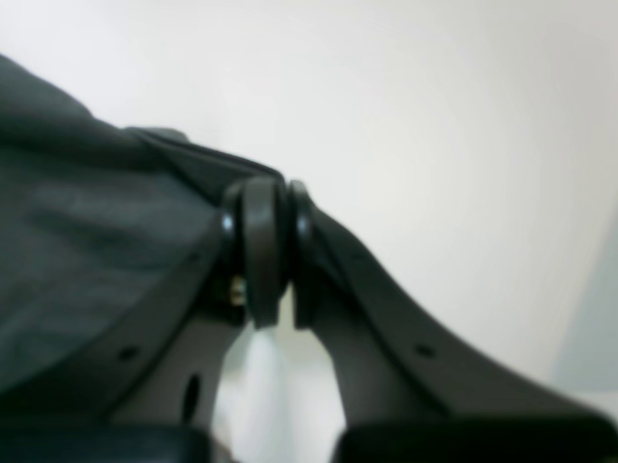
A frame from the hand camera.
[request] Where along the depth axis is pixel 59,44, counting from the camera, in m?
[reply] 0.134 meters.
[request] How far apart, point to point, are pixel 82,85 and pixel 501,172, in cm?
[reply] 20.7 centimeters.
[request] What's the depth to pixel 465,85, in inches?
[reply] 7.5 inches.
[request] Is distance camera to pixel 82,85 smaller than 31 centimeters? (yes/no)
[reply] Yes.
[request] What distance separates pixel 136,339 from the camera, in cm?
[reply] 5.9 centimeters.
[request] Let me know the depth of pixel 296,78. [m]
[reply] 0.165 meters.
